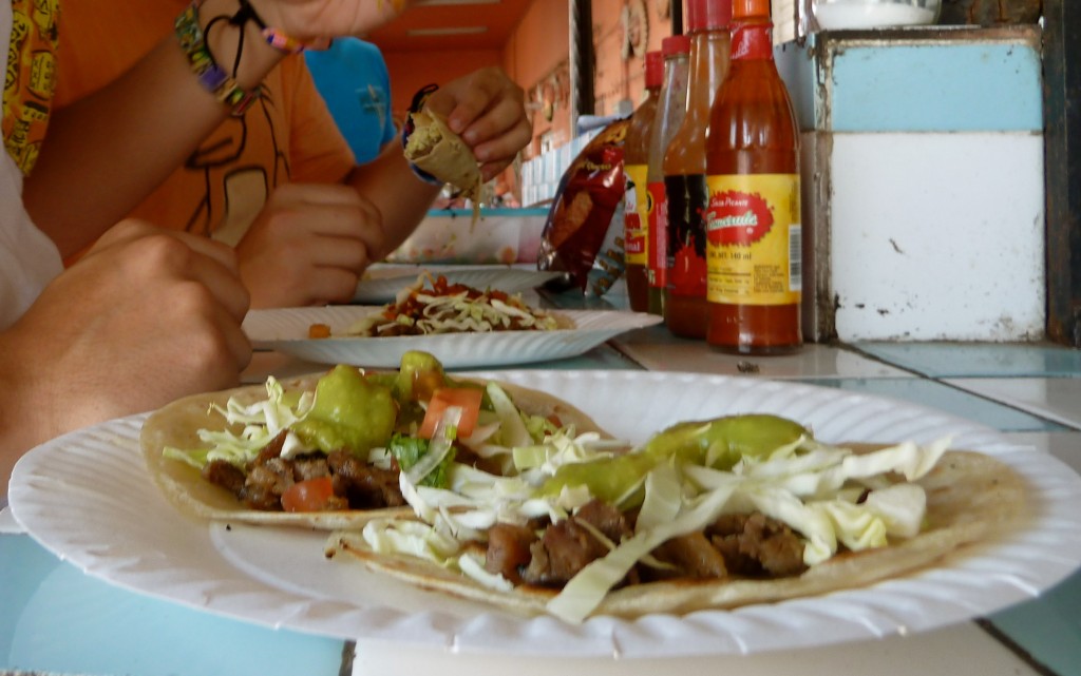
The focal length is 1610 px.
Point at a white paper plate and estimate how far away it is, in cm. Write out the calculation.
Position in the image: (439, 345)
Endpoints: (248, 334), (657, 322)
Span in the image = √((657 − 248)² + (334 − 322)²) = 409 px
Physical span ≈ 20.9 cm
Depth = focal length × physical span / span in the image = 1610 × 20.9 / 409 = 82.3 cm
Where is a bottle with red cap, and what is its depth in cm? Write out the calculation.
Position in the image: (657, 159)
Endpoints: (649, 310), (676, 36)
Span in the image = √((676 − 649)² + (310 − 36)²) = 275 px
Physical span ≈ 16.4 cm
Depth = focal length × physical span / span in the image = 1610 × 16.4 / 275 = 96.0 cm
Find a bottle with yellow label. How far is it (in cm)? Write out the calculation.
Position in the image: (638, 185)
Endpoints: (633, 310), (648, 53)
Span in the image = √((648 − 633)² + (310 − 53)²) = 257 px
Physical span ≈ 16.3 cm
Depth = focal length × physical span / span in the image = 1610 × 16.3 / 257 = 102.1 cm
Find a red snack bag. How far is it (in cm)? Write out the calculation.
Position in the image: (589, 215)
Endpoints: (574, 284), (609, 124)
Span in the image = √((609 − 574)² + (284 − 124)²) = 164 px
Physical span ≈ 11.9 cm
Depth = focal length × physical span / span in the image = 1610 × 11.9 / 164 = 116.8 cm
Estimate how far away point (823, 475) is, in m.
0.540
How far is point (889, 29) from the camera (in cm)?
89.0
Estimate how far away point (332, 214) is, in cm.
113.4
